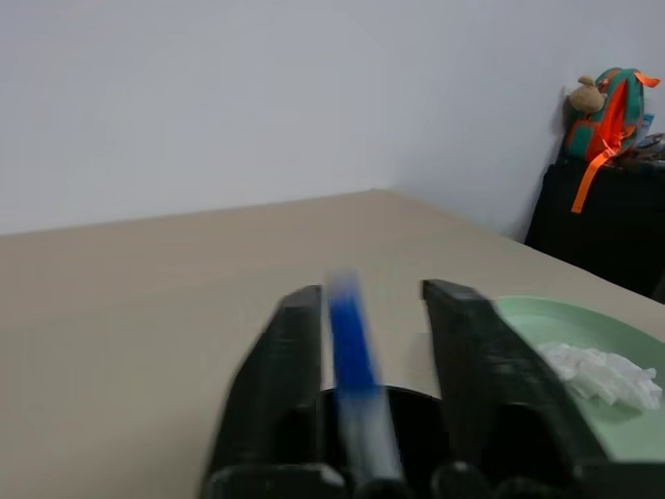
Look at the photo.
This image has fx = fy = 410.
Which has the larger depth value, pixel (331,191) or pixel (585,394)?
pixel (331,191)
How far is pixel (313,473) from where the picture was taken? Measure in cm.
6.1
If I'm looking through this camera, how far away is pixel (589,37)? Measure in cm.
91.3
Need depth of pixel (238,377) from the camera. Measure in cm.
8.0
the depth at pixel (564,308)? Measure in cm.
40.2
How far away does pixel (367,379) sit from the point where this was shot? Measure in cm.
10.1
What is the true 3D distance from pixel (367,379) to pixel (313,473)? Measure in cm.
4.1
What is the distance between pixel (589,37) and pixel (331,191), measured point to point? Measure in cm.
71.2
